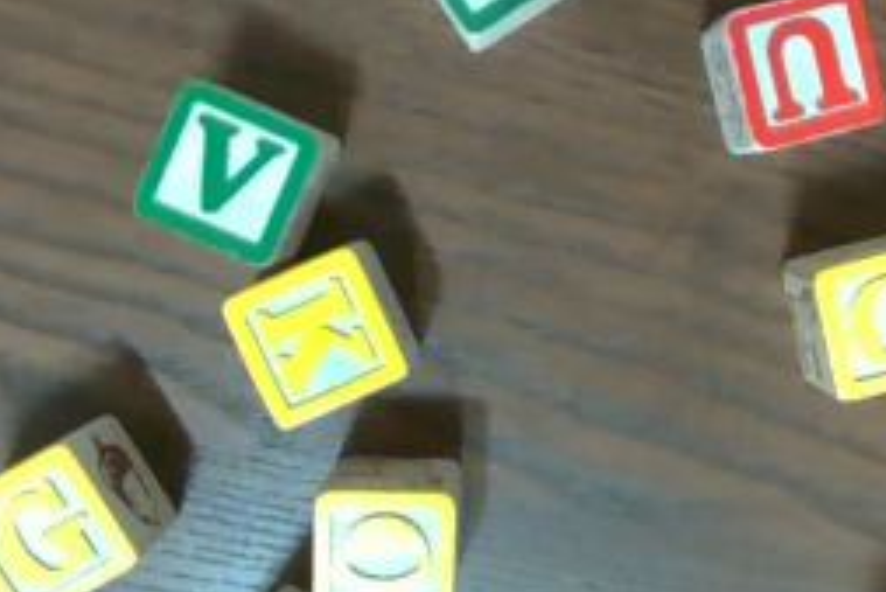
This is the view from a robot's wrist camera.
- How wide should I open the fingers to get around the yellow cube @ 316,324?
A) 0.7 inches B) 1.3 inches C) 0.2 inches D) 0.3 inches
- B
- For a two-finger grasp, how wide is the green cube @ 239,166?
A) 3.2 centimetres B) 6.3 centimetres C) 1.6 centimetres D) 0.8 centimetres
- A
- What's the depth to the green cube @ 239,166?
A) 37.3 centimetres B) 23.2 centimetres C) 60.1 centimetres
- B
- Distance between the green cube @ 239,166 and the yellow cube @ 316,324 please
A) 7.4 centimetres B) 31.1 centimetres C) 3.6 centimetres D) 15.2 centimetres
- C
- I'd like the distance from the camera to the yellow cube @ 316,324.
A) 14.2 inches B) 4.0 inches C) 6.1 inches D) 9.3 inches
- D
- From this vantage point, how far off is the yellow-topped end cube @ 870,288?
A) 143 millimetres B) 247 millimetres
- B
